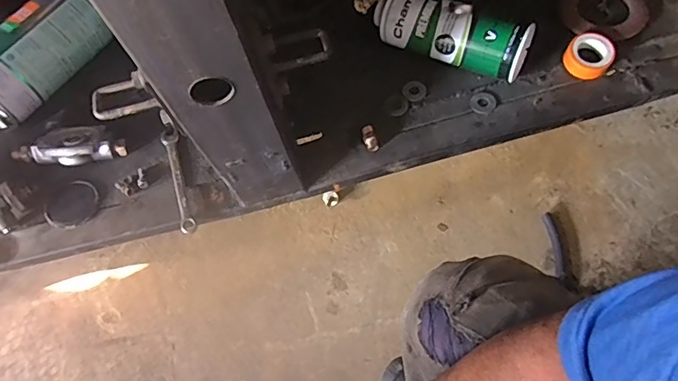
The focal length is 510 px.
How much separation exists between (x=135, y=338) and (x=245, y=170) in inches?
22.37

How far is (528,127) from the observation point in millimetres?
550

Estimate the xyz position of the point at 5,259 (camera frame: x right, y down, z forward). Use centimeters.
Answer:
(-35.9, 7.5, 54.6)

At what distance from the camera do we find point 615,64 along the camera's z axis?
0.566 meters

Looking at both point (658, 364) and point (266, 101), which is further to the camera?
point (266, 101)

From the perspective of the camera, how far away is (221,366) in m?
0.850

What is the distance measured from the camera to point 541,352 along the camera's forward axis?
1.094 ft

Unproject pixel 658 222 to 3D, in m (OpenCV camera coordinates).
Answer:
(0.547, 0.055, 0.868)

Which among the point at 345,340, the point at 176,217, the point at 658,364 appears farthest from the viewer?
the point at 345,340

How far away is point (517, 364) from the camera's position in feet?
1.112

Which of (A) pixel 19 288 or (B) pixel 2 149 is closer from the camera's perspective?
(B) pixel 2 149

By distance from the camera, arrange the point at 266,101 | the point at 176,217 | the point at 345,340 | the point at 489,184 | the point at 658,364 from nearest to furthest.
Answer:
1. the point at 658,364
2. the point at 266,101
3. the point at 176,217
4. the point at 345,340
5. the point at 489,184

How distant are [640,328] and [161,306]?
799mm

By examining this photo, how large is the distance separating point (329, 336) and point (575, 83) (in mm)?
542

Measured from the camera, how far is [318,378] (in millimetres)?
823

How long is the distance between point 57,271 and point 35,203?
0.447 m

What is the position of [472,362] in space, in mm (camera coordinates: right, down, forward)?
(96, 124, 364)

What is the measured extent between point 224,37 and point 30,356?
83.7 centimetres

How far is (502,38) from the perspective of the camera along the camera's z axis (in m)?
0.526

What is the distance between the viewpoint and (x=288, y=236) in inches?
36.59

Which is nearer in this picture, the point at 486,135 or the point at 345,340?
the point at 486,135

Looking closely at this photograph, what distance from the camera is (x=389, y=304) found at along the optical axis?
2.819ft

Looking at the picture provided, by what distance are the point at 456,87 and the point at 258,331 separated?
1.751ft
